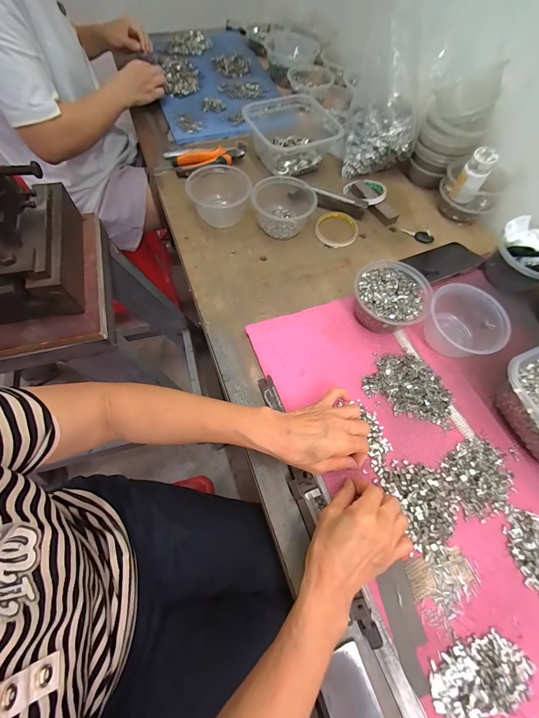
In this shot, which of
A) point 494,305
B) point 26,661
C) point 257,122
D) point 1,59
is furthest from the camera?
point 257,122

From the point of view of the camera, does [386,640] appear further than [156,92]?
No

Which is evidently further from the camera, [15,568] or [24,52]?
[24,52]

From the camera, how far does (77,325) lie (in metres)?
0.503

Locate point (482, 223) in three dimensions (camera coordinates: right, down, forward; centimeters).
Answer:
(42.8, -27.3, 60.1)

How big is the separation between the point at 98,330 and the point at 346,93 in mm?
834

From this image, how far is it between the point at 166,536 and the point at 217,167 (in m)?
0.632

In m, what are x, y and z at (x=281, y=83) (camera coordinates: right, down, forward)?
(0.033, -0.729, 0.791)

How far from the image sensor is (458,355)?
462 millimetres

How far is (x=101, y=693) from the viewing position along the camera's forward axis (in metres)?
0.328

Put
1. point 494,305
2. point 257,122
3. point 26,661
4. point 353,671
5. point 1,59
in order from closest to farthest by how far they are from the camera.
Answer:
point 26,661, point 353,671, point 494,305, point 1,59, point 257,122

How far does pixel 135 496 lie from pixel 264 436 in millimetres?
286

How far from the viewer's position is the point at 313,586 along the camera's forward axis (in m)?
0.277

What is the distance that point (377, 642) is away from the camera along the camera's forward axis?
1.001 ft

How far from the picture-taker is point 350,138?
2.109 feet

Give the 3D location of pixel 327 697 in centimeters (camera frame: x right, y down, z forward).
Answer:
(5.9, 34.3, 30.3)

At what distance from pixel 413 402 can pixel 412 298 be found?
0.520 ft

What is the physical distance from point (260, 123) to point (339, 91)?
248 mm

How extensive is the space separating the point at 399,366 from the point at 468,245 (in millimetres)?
340

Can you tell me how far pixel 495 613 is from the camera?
1.073 feet

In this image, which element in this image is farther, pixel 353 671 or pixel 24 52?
pixel 24 52

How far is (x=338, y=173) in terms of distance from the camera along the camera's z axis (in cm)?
67.4

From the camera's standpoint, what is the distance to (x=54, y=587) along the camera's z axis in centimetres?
24.3
